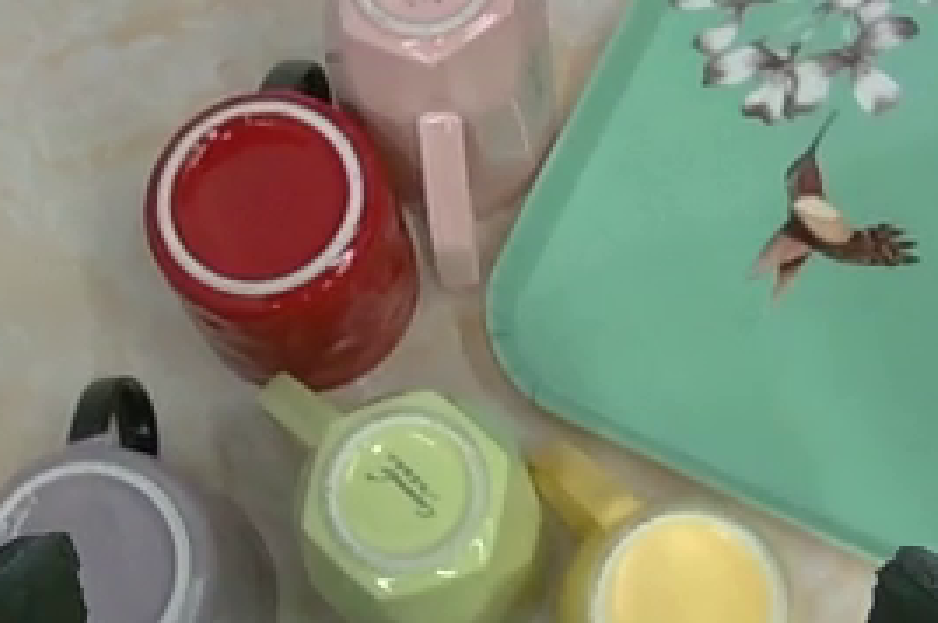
> Suppose a coordinate system puts the grey mug @ (131, 575) at a higher x than the pale pink mug @ (439, 40). Toward which image side, left or right, does x increase?
Left
> If you stood opposite the camera facing the lens, which side is the grey mug @ (131, 575) on, left or right?
Right
> To tow the yellow mug @ (677, 617) further from the centre of the photo, which side of it should the rope be tied to, right or left?
Right
> Looking through the camera, which side of the red mug @ (281, 232) does the yellow mug @ (677, 617) not sit on, left or right?
Left
